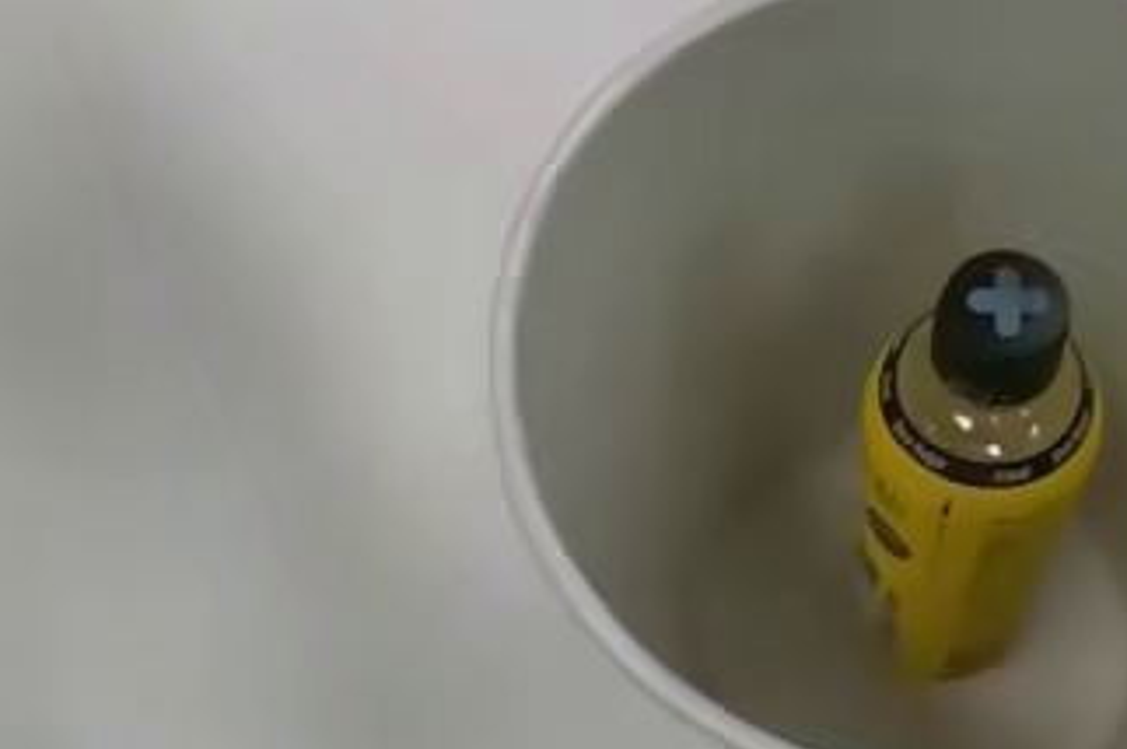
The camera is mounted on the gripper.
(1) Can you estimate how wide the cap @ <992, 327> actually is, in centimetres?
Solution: 3.1 cm
